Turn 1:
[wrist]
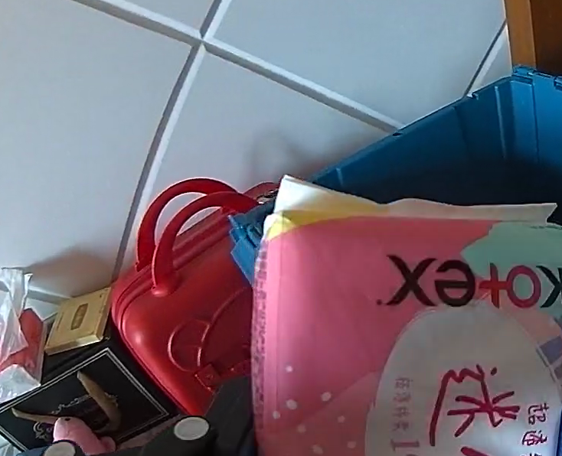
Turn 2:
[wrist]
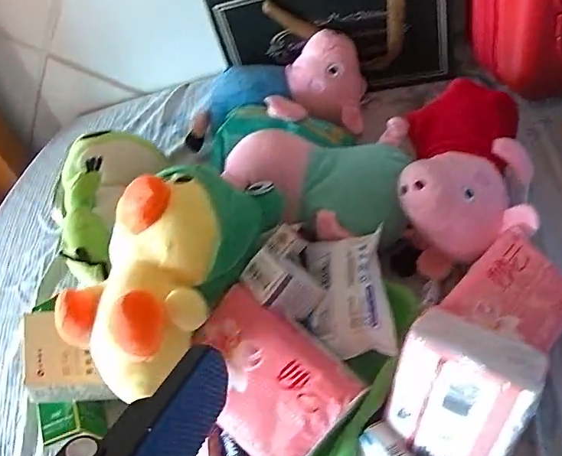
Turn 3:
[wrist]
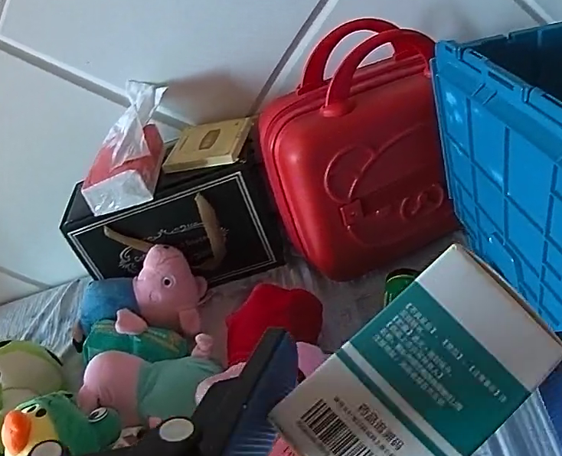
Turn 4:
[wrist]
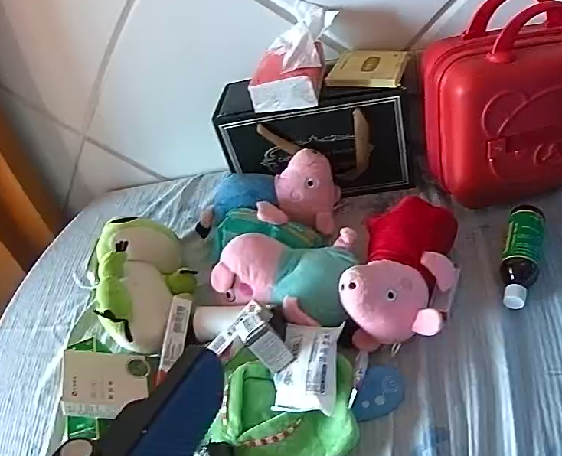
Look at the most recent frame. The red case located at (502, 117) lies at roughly 52 cm from the camera.
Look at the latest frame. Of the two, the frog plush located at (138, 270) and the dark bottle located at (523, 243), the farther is the frog plush.
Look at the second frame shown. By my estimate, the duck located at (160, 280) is 31 cm from the camera.
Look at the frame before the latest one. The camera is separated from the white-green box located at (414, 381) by 9 cm.
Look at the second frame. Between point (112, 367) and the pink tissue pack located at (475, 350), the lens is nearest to the pink tissue pack located at (475, 350).
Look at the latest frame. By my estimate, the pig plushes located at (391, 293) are 49 cm from the camera.
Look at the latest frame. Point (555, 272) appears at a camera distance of 53 cm.
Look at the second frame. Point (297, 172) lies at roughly 40 cm from the camera.
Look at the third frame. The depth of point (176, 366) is 49 cm.
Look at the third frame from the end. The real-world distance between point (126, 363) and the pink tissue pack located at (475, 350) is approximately 22 cm.
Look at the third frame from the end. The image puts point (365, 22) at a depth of 50 cm.
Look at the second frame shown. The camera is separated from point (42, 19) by 63 cm.
